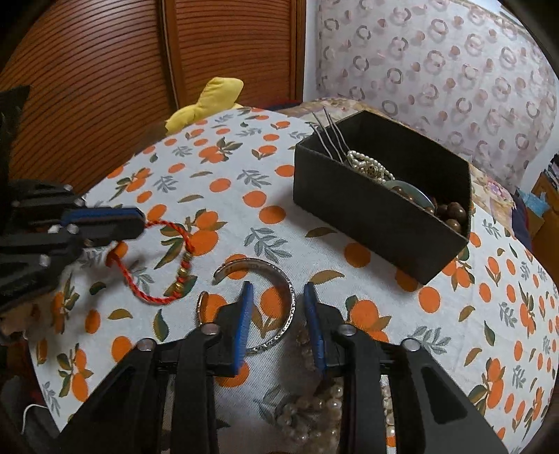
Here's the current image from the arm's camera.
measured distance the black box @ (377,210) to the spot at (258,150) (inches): 7
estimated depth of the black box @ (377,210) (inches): 5
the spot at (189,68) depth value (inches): 22
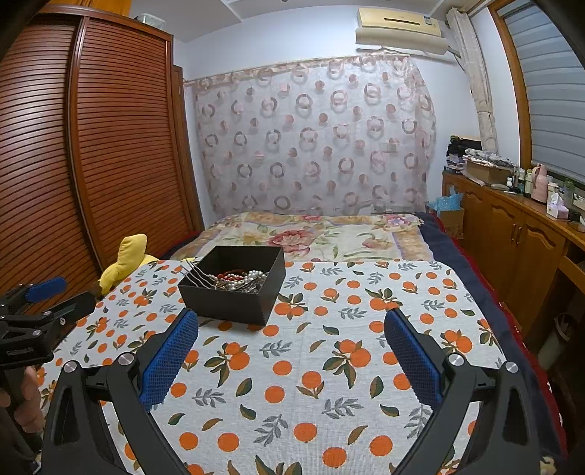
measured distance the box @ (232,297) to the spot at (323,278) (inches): 6
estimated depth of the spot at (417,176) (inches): 74
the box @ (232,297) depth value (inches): 11
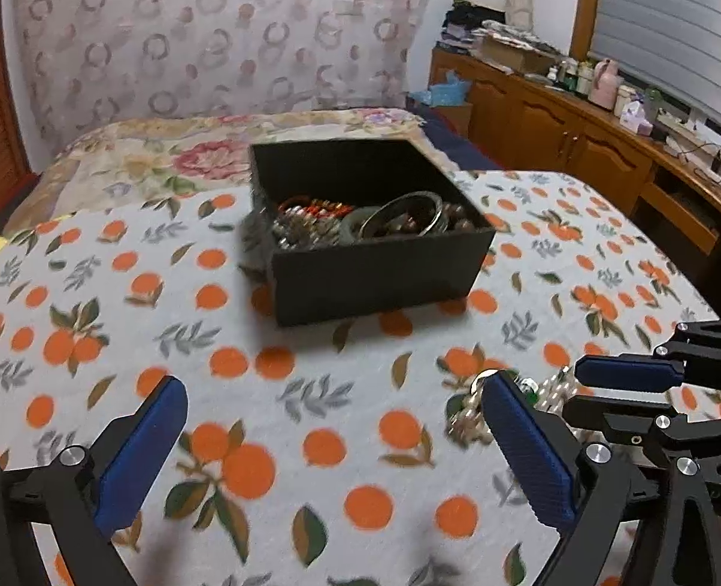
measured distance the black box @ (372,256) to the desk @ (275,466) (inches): 4
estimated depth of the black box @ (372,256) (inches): 7
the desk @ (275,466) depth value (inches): 6
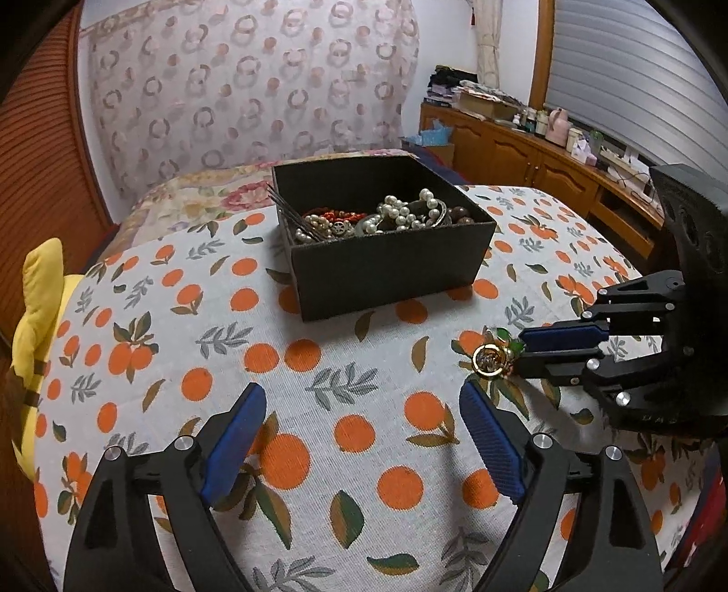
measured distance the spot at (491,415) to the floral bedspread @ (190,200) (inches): 46
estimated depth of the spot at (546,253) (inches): 10
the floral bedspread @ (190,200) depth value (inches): 35
